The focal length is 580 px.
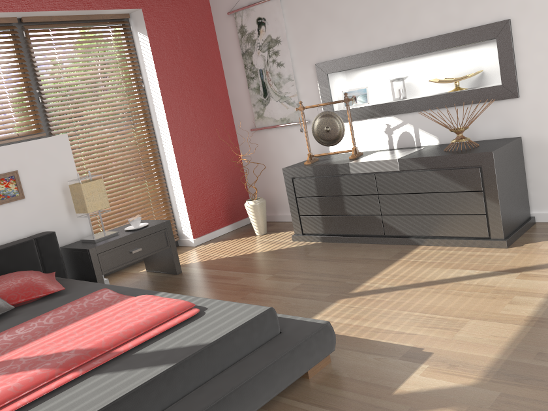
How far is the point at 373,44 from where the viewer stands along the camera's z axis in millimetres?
4427

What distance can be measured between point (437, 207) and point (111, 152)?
268 centimetres

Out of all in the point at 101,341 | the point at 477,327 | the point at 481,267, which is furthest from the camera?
the point at 481,267

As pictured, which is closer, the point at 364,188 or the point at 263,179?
the point at 364,188

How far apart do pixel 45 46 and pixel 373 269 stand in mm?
3025

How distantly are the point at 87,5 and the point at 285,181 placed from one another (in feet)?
6.79

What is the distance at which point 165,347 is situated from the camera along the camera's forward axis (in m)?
2.27

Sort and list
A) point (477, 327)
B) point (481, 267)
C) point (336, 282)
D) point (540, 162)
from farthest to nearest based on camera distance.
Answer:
point (540, 162)
point (336, 282)
point (481, 267)
point (477, 327)

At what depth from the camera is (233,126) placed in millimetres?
5630

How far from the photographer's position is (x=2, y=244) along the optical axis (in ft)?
12.4

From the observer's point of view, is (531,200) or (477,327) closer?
(477,327)

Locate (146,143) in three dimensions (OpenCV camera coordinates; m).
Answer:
(-1.13, -0.55, 5.10)

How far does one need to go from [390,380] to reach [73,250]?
2557mm

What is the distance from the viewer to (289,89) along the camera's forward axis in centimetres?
505

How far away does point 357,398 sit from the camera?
222 centimetres

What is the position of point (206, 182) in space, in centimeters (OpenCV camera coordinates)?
(-63, -21, 536)

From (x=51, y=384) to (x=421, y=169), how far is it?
8.71 ft

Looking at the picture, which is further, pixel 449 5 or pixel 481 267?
pixel 449 5

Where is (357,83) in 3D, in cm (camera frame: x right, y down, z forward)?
(71, -103, 490)

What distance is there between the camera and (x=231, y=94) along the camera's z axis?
18.2 ft

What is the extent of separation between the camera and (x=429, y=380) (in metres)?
2.25

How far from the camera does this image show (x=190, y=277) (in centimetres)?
428

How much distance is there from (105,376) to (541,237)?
2.80 metres
